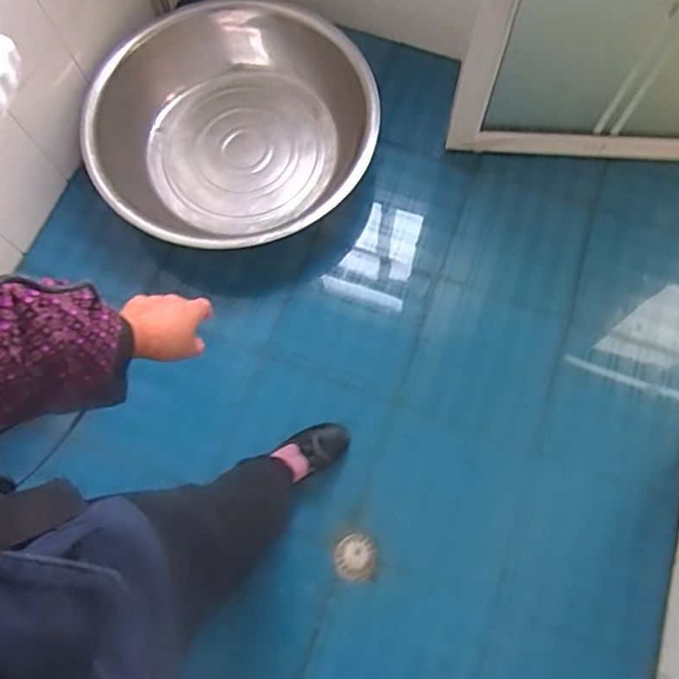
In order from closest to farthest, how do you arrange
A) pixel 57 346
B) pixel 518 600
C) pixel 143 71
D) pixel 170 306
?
pixel 57 346 → pixel 170 306 → pixel 518 600 → pixel 143 71

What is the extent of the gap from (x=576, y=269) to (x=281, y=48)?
83.9 centimetres

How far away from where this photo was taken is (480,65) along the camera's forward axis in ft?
3.680

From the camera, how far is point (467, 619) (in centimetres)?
116.3

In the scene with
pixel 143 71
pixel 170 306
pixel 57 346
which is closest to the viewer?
pixel 57 346

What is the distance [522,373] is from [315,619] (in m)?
0.622

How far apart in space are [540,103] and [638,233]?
1.300ft

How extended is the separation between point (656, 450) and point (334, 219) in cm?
83.3

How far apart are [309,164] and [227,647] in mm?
994

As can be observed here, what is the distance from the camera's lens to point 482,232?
52.90 inches

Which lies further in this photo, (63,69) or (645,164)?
(645,164)

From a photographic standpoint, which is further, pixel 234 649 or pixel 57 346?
pixel 234 649

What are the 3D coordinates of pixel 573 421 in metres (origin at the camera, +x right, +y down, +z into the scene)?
(0.485, 0.162, 1.242)

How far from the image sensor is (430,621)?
3.832 ft

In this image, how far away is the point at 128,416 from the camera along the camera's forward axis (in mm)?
1265

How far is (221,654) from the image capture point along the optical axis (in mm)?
1163

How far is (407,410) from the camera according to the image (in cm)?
125.1

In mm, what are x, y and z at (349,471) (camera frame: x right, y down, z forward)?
(23, 256, 1230)

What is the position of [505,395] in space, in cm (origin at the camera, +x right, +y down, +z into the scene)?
(34.5, 11.0, 125.0)

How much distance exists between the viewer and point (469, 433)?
1.236 metres

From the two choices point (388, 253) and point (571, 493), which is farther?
point (388, 253)

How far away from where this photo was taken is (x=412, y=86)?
4.524 ft

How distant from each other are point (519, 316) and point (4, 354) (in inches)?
43.15
